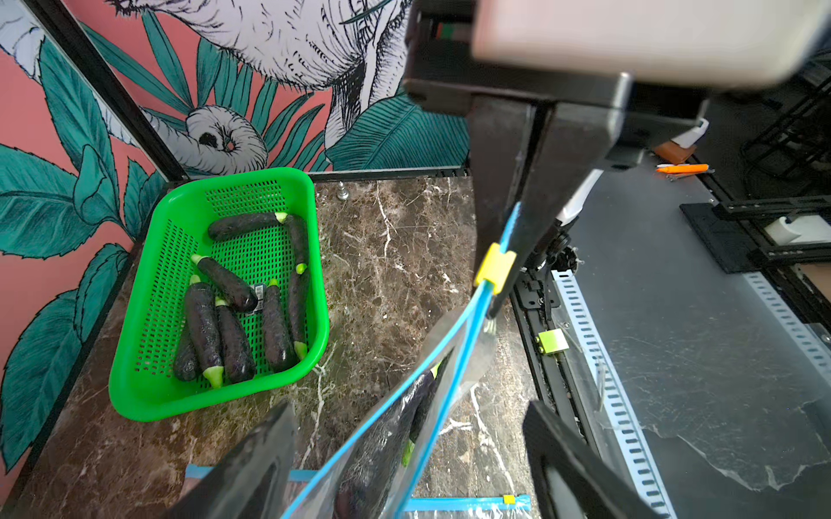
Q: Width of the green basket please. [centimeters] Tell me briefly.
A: Width-wise, the green basket comes in at 26.8 cm.
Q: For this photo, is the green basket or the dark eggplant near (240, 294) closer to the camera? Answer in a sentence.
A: In the comparison between the green basket and the dark eggplant near (240, 294), the closer to the camera is the green basket.
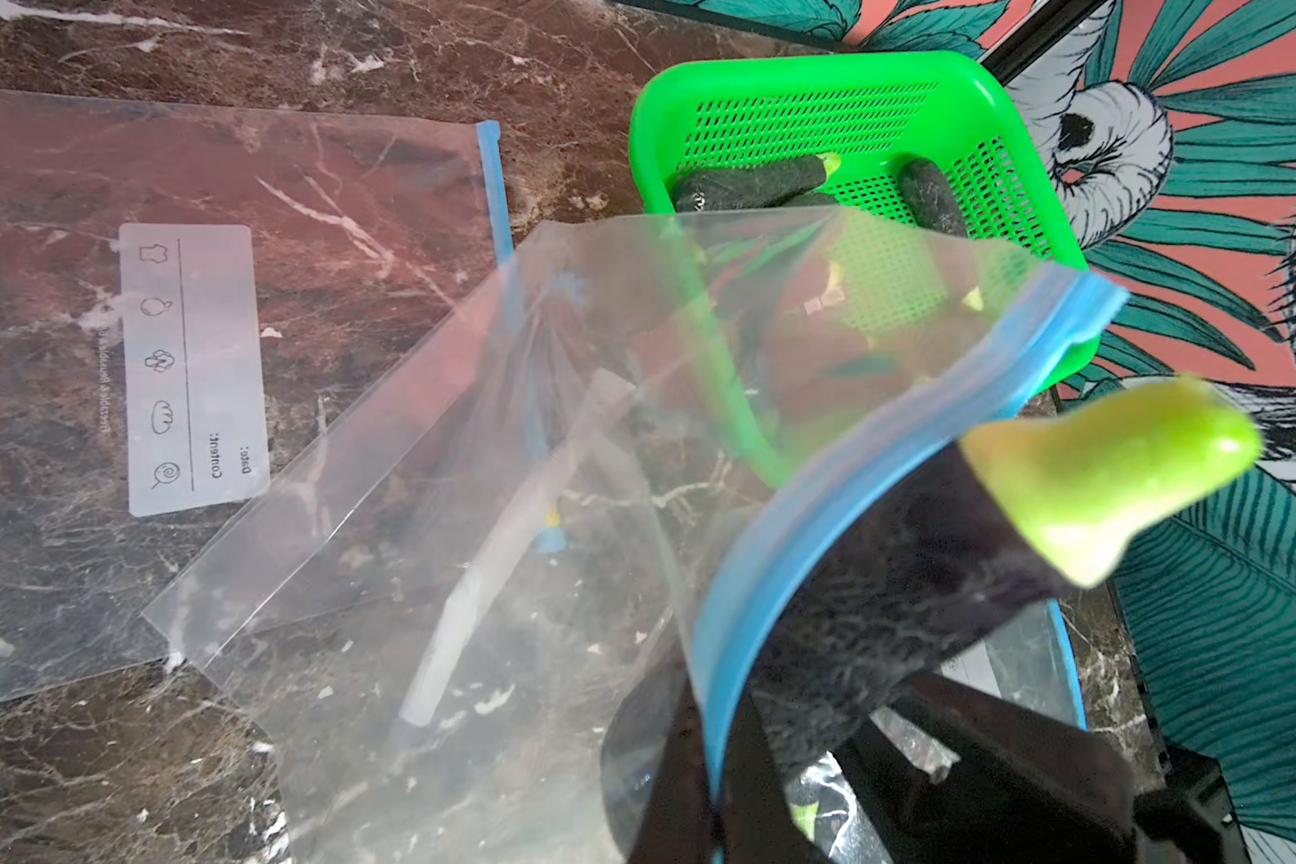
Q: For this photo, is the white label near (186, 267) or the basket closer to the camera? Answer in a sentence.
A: In the comparison between the white label near (186, 267) and the basket, the closer to the camera is the white label.
